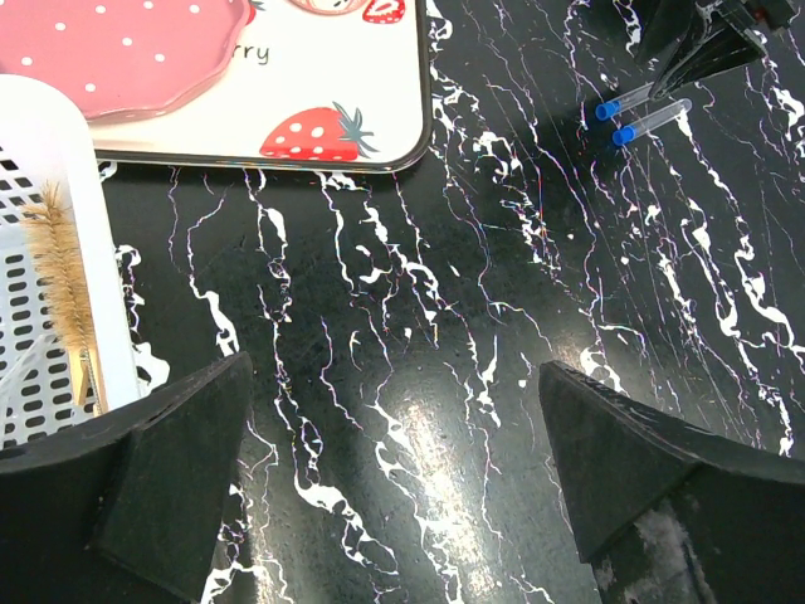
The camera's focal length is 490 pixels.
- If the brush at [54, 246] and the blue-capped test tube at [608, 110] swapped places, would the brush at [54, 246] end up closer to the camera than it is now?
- No
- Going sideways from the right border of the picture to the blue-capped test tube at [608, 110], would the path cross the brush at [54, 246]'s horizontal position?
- No
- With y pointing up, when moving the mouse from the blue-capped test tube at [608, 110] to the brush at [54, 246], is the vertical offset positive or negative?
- Negative
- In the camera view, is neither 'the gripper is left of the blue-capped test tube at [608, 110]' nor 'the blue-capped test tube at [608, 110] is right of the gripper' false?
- Yes
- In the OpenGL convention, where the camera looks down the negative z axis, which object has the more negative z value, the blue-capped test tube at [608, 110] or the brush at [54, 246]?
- The blue-capped test tube
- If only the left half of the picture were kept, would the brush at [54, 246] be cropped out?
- No
